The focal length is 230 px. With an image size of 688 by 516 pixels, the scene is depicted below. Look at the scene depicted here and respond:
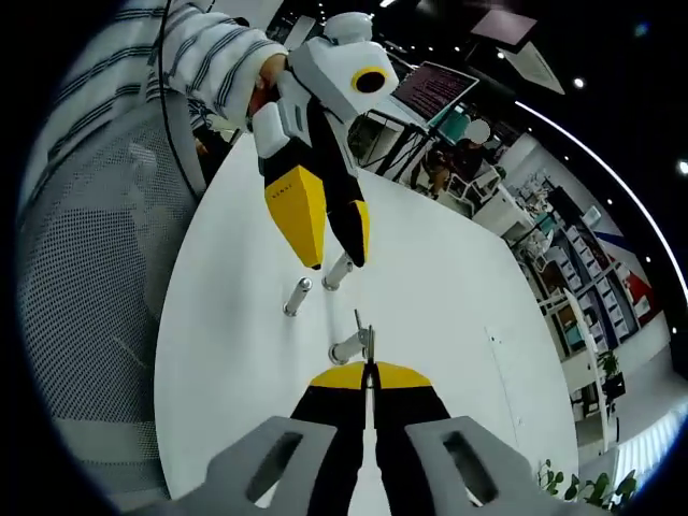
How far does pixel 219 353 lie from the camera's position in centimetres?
18.5

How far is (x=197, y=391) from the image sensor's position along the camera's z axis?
0.148m

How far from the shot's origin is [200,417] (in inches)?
5.30

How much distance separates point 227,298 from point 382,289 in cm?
22.4

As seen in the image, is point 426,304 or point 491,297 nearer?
point 426,304

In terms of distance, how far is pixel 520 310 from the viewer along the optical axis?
0.614 metres

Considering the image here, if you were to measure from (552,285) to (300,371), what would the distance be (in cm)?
527.8

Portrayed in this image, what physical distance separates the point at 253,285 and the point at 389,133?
2063mm

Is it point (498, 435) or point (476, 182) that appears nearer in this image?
point (498, 435)

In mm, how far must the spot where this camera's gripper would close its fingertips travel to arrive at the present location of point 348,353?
109

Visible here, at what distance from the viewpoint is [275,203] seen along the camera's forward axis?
10.2 cm

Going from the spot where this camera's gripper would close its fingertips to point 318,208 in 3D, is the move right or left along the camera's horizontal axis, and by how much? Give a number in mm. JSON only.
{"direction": "left", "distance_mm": 24}

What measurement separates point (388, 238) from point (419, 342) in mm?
211

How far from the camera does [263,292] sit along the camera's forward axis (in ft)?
0.823

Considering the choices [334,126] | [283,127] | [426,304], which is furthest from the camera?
[426,304]

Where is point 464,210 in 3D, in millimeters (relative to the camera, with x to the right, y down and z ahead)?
(1713, -865, 3341)

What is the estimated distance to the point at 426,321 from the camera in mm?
357

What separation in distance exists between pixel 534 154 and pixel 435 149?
14.162 feet

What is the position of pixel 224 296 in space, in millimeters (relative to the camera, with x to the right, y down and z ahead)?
(-150, 36, 222)

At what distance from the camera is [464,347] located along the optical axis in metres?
0.367

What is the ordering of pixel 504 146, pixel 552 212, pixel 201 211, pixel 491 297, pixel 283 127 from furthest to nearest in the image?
pixel 504 146 > pixel 552 212 > pixel 491 297 > pixel 201 211 > pixel 283 127

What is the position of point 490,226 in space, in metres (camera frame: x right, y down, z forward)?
(1.967, -0.559, 2.974)

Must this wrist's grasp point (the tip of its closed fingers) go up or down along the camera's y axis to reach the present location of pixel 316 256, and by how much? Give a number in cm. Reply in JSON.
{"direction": "up", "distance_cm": 6.5}

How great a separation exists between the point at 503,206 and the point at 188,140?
3.549m

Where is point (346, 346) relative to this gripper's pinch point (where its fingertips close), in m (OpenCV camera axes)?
(-0.017, 0.025, 0.102)

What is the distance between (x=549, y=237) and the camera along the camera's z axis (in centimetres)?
280.4

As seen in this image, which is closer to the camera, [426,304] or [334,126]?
[334,126]
